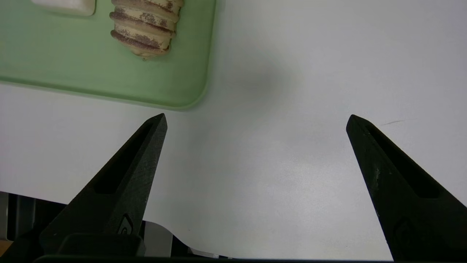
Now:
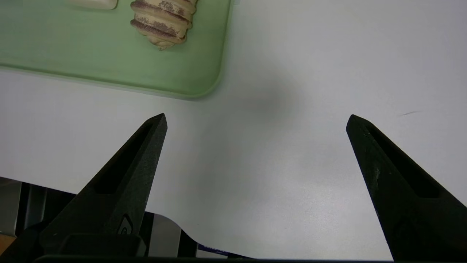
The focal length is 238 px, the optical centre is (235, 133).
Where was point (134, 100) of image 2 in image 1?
[120, 112]
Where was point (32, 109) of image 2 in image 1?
[12, 123]
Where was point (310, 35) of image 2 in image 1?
[297, 43]
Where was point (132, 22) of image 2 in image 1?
[112, 33]
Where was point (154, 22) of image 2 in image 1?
[136, 35]
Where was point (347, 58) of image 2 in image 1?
[335, 66]
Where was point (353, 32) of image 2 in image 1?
[340, 39]
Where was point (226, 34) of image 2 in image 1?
[212, 43]
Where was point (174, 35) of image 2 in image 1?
[157, 47]
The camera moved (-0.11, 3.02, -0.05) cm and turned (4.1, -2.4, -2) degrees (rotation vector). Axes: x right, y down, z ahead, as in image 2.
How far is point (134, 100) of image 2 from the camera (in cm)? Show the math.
In image 1: (120, 112)
Lens distortion: small
With the camera's turn undone = (120, 112) rotated by (-4.1, 2.4, 2) degrees = (133, 126)
Disparity in y = 126 - 100 = 26 px
Pixels from centre = 126 - 133 = -7 px
Depth = (focal length · move down - pixels from centre · move ahead) / disparity = (238 · 3.02 - (-7) · (-0.05)) / 26 = (718.76 - 0.35) / 26 = 718.41 / 26 = 27.6 cm
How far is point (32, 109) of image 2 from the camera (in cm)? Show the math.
In image 1: (12, 123)
Lens distortion: small
With the camera's turn undone = (12, 123) rotated by (-4.1, 2.4, 2) degrees = (31, 133)
Disparity in y = 133 - 109 = 24 px
Pixels from centre = 133 - 133 = 0 px
Depth = (focal length · move down - pixels from centre · move ahead) / disparity = (238 · 3.02 - 0 · (-0.05)) / 24 = (718.76 - 0) / 24 = 718.76 / 24 = 29.9 cm
